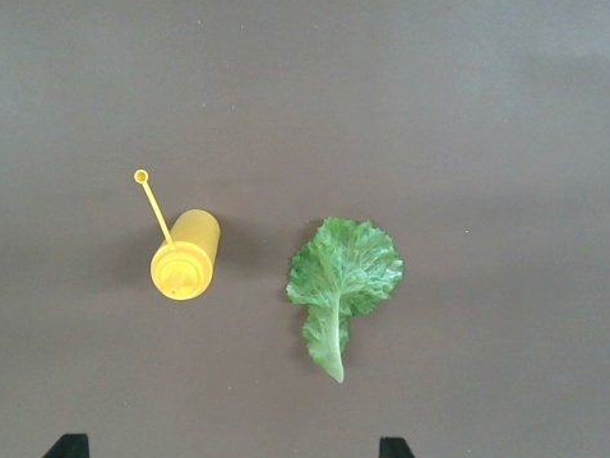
In a photo editor, should I drag the lettuce left or right to bring it horizontally closer to the yellow squeeze bottle at pixel (184, 257)?
Answer: Left
Would shifting the gripper to the right, as the camera sees it, shrink its sideways misalignment with the yellow squeeze bottle at pixel (184, 257)?
Answer: No
If the lettuce is the target, is a leftward correction in the camera view the wrong move?
Answer: Yes
